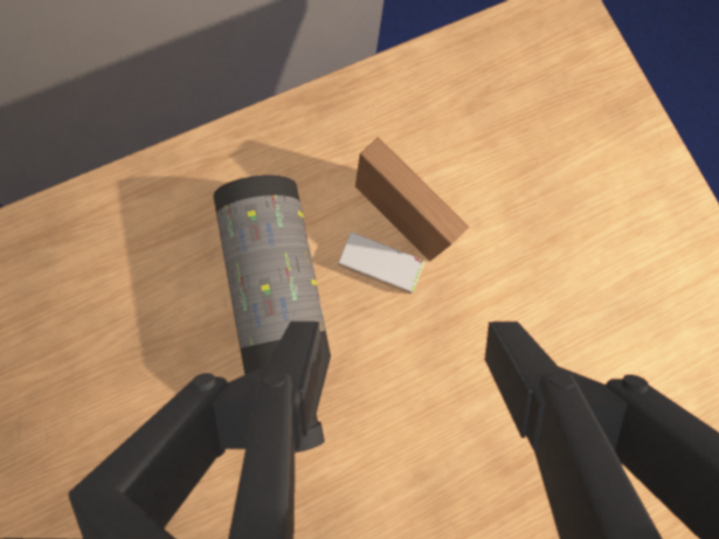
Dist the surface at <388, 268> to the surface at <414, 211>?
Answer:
58 millimetres
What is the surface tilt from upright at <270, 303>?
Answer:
89 degrees
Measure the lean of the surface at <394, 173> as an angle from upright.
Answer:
90 degrees
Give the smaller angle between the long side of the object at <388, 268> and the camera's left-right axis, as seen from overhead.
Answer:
21 degrees
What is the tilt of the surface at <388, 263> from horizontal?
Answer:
0 degrees
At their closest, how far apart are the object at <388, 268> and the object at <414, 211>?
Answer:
6 millimetres
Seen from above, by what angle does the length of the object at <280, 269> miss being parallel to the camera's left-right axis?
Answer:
78 degrees
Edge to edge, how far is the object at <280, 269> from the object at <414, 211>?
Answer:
46 millimetres
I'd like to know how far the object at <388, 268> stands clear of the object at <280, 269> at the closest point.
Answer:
22 millimetres
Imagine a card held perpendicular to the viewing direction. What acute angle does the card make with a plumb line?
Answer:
80 degrees
